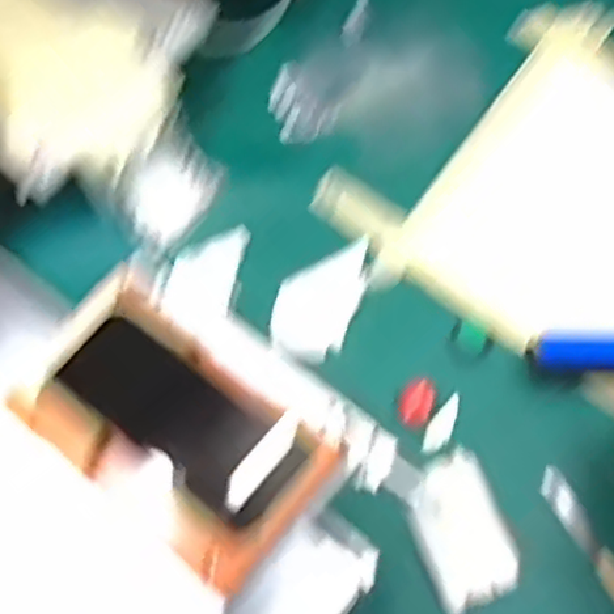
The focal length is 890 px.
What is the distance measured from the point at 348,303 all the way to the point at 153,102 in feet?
0.65

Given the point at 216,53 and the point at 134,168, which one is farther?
the point at 216,53

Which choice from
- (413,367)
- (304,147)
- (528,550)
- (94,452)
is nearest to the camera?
(94,452)

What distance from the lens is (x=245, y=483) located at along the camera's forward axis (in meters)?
1.06

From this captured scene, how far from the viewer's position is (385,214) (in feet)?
2.33

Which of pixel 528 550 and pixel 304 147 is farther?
pixel 304 147

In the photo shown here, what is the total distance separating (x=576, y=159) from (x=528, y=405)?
26.5cm

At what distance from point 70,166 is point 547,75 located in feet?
1.34

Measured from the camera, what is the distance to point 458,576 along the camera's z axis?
0.58 metres

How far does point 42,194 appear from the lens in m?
0.64

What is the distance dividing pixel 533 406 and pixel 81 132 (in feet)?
1.22

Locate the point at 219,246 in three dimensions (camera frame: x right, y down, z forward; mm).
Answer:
(-67, -46, 704)

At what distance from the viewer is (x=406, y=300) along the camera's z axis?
26.58 inches

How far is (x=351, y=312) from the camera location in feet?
2.22

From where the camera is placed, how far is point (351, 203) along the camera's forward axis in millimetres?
714

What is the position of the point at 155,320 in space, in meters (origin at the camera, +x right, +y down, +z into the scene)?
(-0.093, 0.009, 0.556)

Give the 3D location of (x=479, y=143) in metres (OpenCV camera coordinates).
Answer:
(0.158, -0.148, 0.823)

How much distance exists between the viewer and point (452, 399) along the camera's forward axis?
2.098 feet

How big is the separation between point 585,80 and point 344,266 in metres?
0.27

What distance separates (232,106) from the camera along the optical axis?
29.65 inches

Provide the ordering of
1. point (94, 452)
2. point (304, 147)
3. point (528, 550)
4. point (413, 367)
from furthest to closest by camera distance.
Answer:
1. point (304, 147)
2. point (413, 367)
3. point (528, 550)
4. point (94, 452)

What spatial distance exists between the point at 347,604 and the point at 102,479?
16.1 cm

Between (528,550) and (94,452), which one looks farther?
(528,550)
